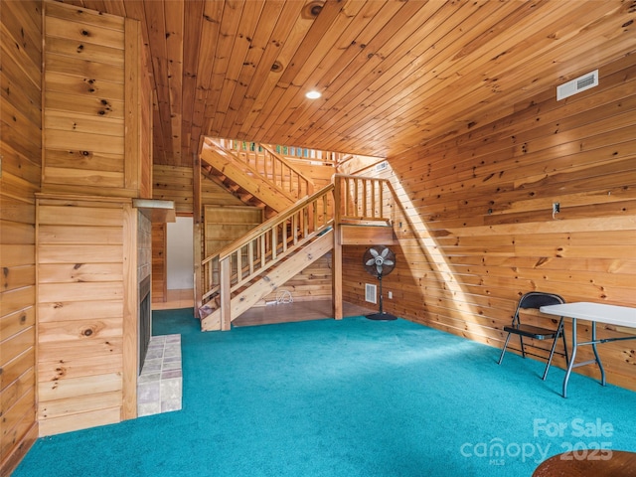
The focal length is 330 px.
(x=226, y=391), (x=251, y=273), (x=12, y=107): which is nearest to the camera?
(x=12, y=107)

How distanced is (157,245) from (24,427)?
17.9 ft

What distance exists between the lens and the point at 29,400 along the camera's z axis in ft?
6.43

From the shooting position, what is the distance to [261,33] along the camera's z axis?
2.41m

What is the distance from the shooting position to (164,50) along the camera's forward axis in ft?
8.56

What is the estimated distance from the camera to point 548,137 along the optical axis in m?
3.29

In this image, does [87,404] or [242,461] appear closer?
[242,461]

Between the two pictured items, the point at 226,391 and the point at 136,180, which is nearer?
the point at 136,180

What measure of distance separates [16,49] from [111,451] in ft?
7.56

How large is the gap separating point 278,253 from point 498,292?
127 inches

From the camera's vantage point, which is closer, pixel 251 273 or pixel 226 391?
pixel 226 391

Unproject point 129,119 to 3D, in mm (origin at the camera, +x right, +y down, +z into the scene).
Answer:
(-1295, -816, 2258)

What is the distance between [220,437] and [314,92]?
3.03 meters

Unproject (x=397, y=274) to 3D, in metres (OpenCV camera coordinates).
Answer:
(1.36, 0.62, 5.58)

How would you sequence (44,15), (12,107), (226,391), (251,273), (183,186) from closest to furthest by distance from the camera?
(12,107) < (44,15) < (226,391) < (251,273) < (183,186)

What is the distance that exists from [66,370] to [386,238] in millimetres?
4525

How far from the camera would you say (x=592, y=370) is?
297 centimetres

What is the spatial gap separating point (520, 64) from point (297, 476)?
136 inches

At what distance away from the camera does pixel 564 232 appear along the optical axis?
3.16 m

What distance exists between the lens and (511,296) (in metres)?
3.69

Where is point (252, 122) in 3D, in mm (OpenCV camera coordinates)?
(-808, -1436, 4074)

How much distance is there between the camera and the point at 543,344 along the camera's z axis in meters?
3.39

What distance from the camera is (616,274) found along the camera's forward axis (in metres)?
2.79
